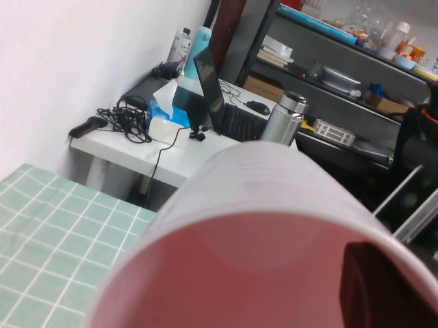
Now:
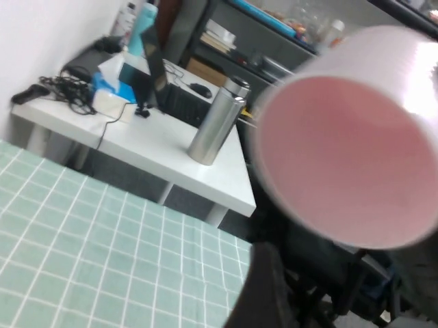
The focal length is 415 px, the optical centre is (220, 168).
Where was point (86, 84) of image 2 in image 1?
[142, 112]
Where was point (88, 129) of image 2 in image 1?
[143, 157]
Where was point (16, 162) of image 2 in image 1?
[71, 197]
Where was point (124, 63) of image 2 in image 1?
[179, 88]
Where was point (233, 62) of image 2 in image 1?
[291, 76]
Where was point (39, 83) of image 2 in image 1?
[97, 115]
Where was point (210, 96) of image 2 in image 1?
[268, 113]
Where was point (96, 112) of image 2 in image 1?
[151, 139]
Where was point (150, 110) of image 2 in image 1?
[205, 133]
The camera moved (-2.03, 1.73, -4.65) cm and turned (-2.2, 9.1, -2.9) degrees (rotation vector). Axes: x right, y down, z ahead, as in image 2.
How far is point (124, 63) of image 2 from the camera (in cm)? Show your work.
In image 1: (179, 88)
Lens distortion: small
Without the rotation = (179, 88) rotated by (2.2, -9.1, 2.9) degrees = (115, 65)
Parallax in x = 115 - 124 = -9 px, too small to triangulate
Depth by eye ~ 158.4 cm
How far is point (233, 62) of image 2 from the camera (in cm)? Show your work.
In image 1: (291, 76)
Lens distortion: small
Without the rotation = (291, 76) rotated by (2.2, -9.1, 2.9) degrees = (230, 63)
Parallax in x = 230 - 233 = -3 px, too small to triangulate
Depth by eye ~ 258.1 cm
